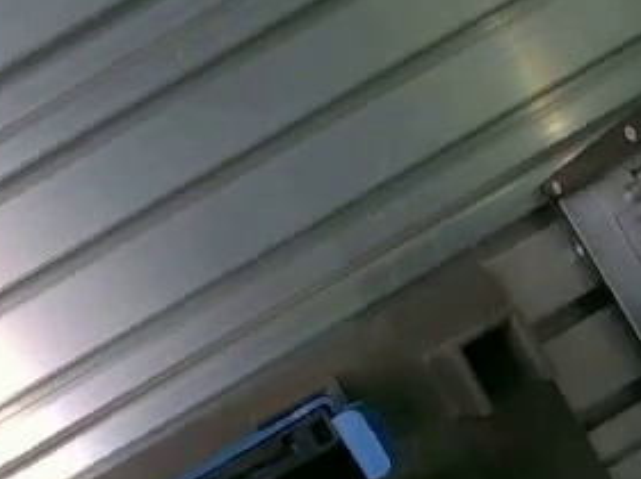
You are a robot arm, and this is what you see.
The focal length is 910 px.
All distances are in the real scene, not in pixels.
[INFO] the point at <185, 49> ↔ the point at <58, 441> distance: 16.8 cm
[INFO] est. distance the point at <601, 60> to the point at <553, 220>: 6.9 cm
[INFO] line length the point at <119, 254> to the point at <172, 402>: 6.3 cm
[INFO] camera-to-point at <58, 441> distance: 34.8 cm
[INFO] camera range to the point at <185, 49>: 38.1 cm
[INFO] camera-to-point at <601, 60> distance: 39.0 cm
